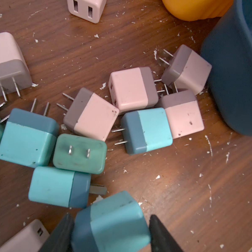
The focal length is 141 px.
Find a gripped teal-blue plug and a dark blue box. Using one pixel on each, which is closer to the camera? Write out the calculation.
Gripped teal-blue plug: pixel (114, 227), depth ~ 7.7 cm
Dark blue box: pixel (230, 87), depth ~ 16.2 cm
Depths: 7.7 < 16.2
Closer: gripped teal-blue plug
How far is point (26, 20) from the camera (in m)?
0.171
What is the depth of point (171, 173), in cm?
16.9
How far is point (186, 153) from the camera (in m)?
0.177
